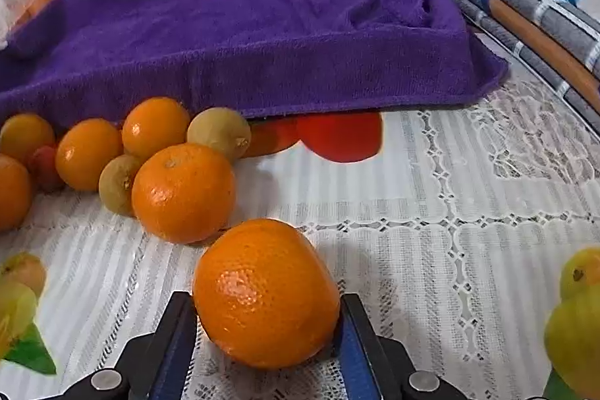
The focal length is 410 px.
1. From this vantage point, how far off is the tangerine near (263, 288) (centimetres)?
The camera is 10.0cm from the tangerine near (263, 288).
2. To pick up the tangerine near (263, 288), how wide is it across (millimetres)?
Around 37mm, I'd say.
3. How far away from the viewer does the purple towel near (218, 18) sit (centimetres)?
I'd estimate 28.5cm.
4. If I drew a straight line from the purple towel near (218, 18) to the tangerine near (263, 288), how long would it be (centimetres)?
It comes to 24.8cm.
